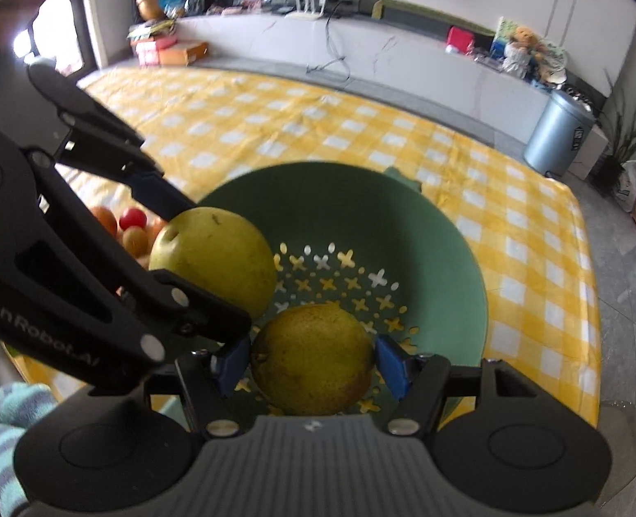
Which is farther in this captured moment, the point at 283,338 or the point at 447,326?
the point at 447,326

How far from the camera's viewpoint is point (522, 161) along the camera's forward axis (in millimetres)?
1185

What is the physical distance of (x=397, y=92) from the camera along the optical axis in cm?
142.6

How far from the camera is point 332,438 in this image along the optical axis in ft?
0.17

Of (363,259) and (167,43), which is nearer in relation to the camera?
(363,259)

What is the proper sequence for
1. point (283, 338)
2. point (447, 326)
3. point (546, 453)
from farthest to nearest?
point (447, 326), point (283, 338), point (546, 453)

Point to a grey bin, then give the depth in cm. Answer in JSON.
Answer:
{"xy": [559, 133], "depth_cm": 95.9}

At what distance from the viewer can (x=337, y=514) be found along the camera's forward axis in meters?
0.03

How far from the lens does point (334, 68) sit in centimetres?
149.9

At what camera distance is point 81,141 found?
95 mm

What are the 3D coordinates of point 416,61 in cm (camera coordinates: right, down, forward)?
(50.5, -100.7, 127.9)

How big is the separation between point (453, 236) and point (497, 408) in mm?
145

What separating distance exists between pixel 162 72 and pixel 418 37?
53.83 inches

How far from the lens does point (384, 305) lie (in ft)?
0.79

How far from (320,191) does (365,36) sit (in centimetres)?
154.7

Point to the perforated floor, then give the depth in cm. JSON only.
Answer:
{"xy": [339, 285], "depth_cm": 25.4}

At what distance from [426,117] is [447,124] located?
106mm

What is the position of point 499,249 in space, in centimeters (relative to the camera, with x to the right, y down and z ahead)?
(19.7, -1.1, 29.2)

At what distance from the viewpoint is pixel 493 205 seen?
0.33 m
